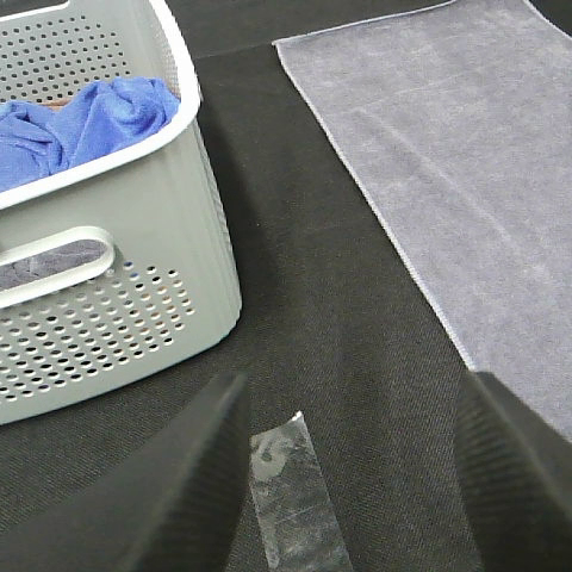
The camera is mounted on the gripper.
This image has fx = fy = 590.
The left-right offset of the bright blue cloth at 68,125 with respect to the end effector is 221mm left.
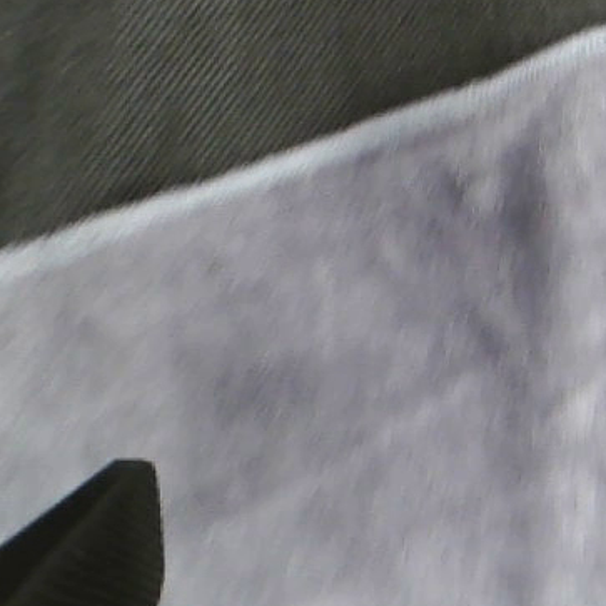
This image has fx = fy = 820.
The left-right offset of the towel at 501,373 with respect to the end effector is 26mm right.
